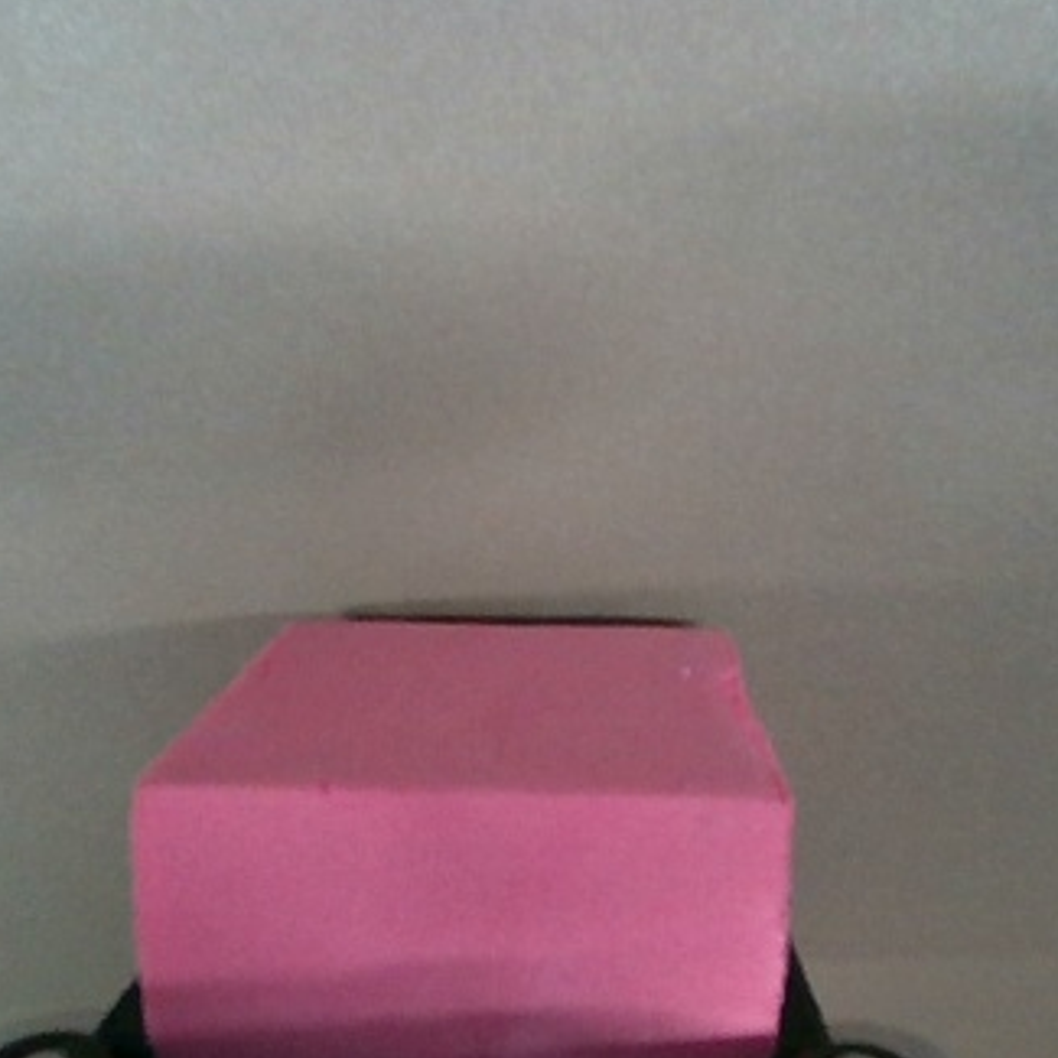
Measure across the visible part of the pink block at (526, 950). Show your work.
Actual size ≈ 5.9 cm
Edge pixels: (141, 950), (786, 950)
Apparent size = 786 - 141 = 645 px
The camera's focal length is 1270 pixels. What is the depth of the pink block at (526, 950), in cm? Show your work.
Distance from the camera = focal length * actual size / apparent size = 1270 * 5.9 / 645 = 11.6 cm
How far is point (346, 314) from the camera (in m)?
0.163
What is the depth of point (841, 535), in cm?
17.2
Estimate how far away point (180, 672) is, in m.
0.180
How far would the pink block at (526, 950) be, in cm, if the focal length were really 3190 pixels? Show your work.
Distance from the camera = focal length * actual size / apparent size = 3190 * 5.9 / 645 = 29.2 cm
